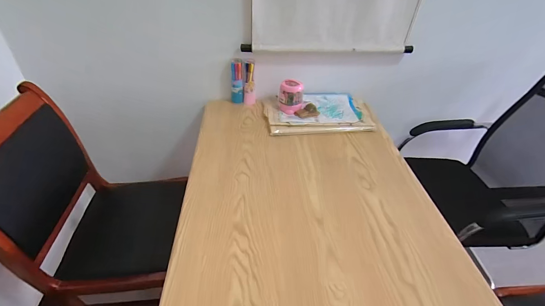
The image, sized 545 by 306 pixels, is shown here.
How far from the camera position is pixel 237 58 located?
39.59 inches

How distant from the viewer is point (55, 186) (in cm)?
86.3

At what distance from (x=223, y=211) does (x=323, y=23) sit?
2.337 feet

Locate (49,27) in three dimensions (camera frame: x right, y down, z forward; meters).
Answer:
(-0.767, -0.433, 0.946)

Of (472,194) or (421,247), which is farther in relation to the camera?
(472,194)

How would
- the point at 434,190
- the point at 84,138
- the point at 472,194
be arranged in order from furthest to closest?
the point at 434,190 > the point at 472,194 > the point at 84,138

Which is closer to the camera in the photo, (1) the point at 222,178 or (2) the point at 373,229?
(2) the point at 373,229

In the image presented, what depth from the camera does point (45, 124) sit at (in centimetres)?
81.9

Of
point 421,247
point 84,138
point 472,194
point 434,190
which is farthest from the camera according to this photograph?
point 434,190

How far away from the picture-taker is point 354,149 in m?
0.918

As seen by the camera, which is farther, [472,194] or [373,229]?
[472,194]

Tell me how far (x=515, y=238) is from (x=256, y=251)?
1.078 meters

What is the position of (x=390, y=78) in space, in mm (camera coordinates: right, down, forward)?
(488, -307, 1140)

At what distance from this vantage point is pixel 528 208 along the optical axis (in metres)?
1.032

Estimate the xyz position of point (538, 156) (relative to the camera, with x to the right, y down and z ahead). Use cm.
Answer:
(98.4, 1.3, 101.9)

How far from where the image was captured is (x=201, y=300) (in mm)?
537

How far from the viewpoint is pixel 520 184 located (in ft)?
3.513

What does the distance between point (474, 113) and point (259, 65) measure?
94.7 centimetres

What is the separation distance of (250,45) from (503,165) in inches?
44.42

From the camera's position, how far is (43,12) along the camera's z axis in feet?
3.004

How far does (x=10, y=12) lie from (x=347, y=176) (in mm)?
1185

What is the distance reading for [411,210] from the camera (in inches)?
28.97

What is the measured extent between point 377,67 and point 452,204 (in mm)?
786
